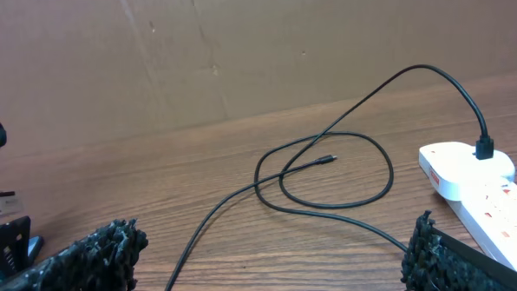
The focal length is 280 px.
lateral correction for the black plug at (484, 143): right
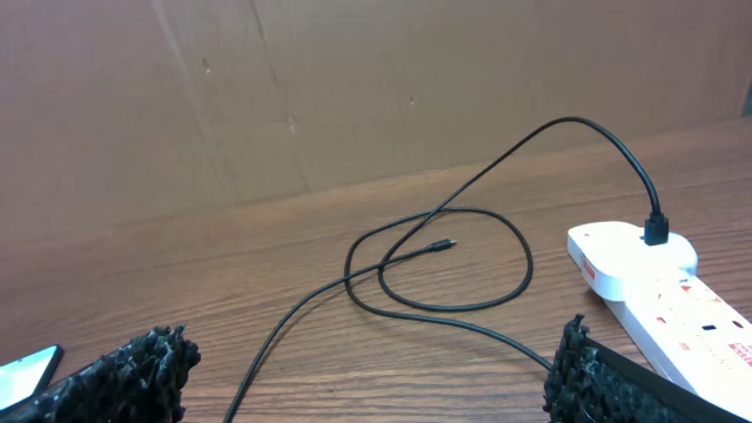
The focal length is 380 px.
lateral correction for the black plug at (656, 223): right
